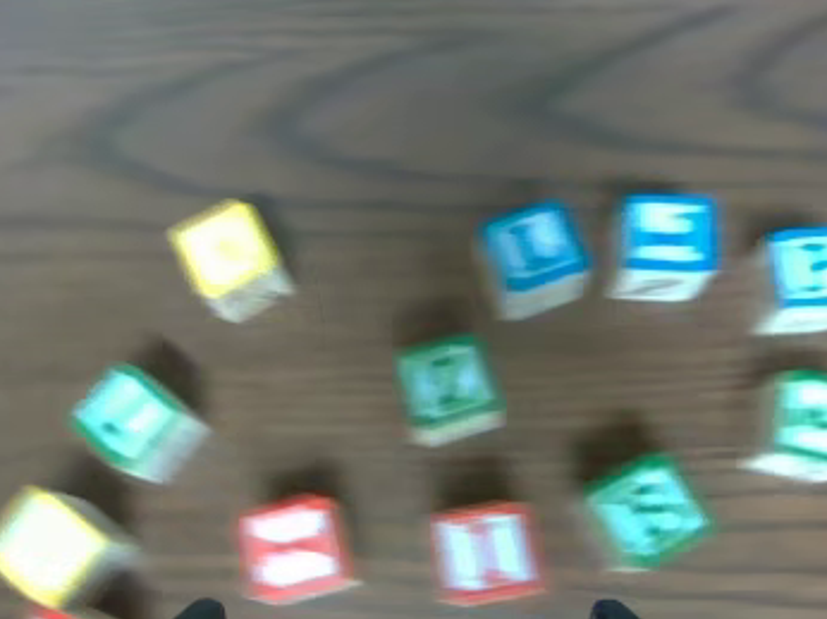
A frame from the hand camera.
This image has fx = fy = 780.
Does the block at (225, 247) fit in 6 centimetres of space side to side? Yes
